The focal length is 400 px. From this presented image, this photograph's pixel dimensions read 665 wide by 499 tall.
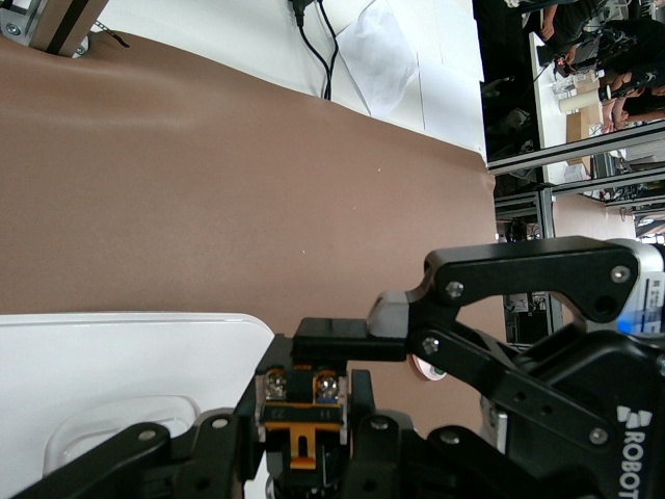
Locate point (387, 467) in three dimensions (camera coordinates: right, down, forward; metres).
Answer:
(0.012, 0.049, 0.091)

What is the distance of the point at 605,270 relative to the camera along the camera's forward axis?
0.421ft

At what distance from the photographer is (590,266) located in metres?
0.128

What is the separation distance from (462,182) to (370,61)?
441 mm

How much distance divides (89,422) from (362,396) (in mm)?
279

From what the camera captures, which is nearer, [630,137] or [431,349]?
[431,349]

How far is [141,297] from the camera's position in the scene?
0.494 m

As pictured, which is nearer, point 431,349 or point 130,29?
point 431,349

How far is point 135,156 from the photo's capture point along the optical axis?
501 mm

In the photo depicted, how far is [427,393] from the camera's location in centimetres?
94.0

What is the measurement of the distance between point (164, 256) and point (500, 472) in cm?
49.8

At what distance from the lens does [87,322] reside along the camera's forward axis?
31.5 cm

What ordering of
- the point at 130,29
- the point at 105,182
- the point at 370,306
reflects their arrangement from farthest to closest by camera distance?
the point at 370,306
the point at 130,29
the point at 105,182

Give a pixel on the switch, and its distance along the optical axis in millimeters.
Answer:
[301, 422], 118 millimeters

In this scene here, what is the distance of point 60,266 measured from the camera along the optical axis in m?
0.435

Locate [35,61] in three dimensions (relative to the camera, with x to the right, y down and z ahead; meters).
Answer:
(-0.319, -0.204, 0.425)

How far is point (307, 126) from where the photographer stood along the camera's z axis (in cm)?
71.8

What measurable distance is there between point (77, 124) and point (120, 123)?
4.7 cm
